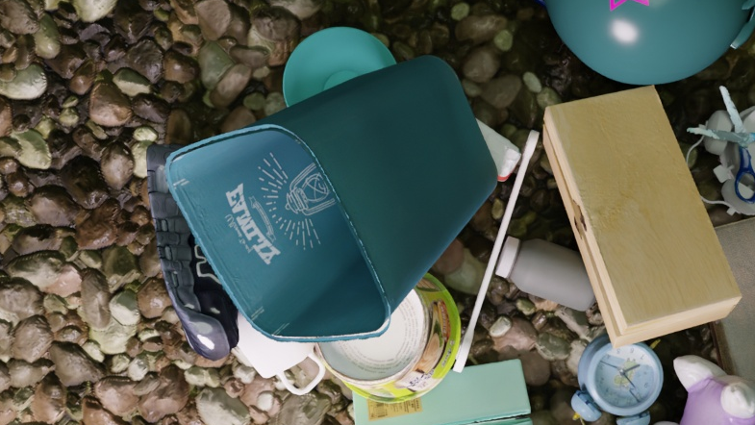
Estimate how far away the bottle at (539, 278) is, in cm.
94.4
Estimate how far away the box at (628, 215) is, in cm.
89.7
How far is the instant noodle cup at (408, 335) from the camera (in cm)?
89.7
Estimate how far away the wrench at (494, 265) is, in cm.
95.1
